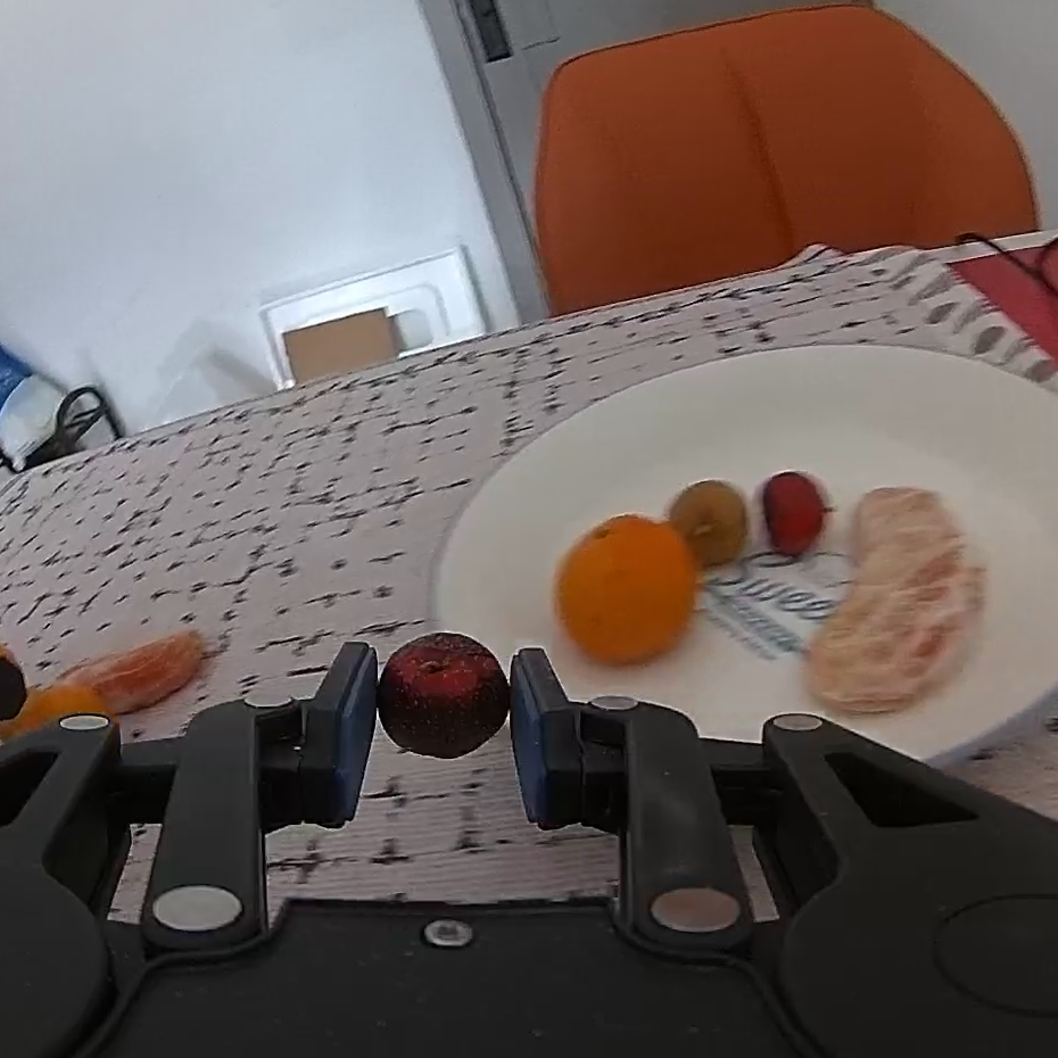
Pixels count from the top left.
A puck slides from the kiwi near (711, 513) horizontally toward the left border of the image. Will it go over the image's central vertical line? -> Yes
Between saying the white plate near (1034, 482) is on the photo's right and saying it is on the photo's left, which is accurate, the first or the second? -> The first
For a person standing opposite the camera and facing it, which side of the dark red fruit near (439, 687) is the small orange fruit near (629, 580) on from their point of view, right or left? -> Left
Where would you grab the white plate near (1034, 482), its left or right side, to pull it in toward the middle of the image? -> Left
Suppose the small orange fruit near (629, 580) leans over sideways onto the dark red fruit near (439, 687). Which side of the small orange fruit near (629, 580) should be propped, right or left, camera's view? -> Left
